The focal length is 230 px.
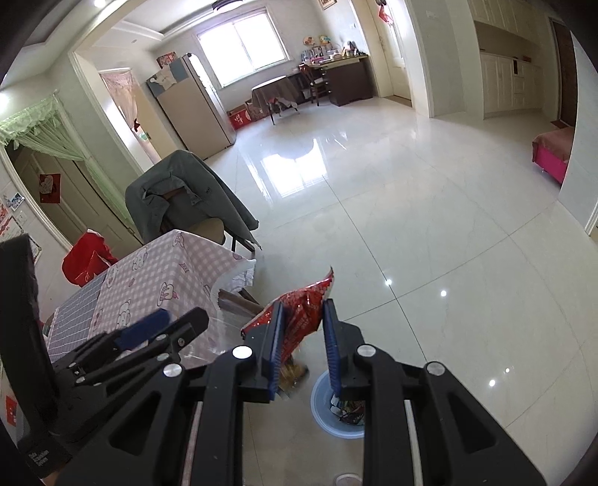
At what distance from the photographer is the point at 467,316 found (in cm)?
75.6

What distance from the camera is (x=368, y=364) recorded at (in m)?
0.070

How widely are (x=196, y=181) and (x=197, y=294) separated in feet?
2.261

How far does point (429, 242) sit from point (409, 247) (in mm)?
119

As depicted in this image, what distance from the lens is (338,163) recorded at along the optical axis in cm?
182.9

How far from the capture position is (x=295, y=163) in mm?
2063

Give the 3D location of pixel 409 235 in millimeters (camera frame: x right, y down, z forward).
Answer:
(577, -77, 1129)

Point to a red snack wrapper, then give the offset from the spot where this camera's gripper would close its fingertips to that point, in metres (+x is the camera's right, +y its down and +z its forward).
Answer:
[299,318], offset (-0.002, -0.002, -0.016)

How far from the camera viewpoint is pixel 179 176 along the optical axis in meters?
0.923

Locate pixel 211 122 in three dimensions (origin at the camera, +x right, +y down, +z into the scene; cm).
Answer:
(-135.4, -195.3, 292.7)

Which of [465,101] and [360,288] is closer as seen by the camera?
[360,288]

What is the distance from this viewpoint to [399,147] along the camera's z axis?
1721 millimetres

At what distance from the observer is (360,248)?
3.890 feet

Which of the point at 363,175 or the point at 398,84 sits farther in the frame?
the point at 398,84

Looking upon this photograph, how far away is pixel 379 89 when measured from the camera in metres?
2.711

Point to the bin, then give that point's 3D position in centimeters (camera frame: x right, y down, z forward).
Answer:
(321, 408), at (6.7, 49.8, 60.1)

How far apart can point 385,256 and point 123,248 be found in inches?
102.73

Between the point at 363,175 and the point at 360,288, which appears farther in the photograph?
the point at 363,175

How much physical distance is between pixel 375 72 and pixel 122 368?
3799 mm
